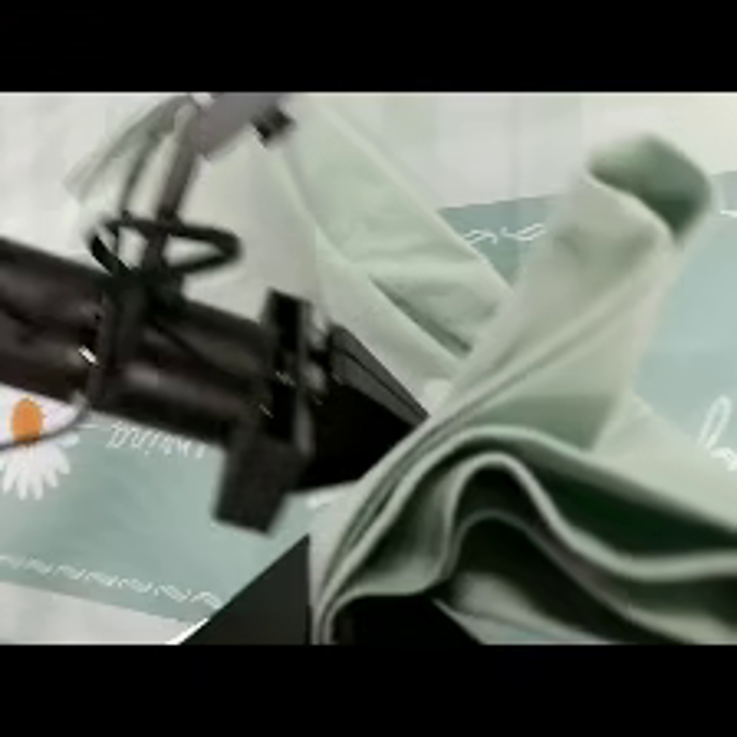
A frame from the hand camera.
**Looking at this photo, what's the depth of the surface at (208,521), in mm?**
around 503 millimetres

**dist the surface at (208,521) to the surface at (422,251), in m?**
around 0.224 metres

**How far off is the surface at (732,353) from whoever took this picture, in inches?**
around 13.9 inches

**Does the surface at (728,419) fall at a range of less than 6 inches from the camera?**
no

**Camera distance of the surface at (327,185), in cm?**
around 47.2 centimetres

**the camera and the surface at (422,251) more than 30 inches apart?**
no

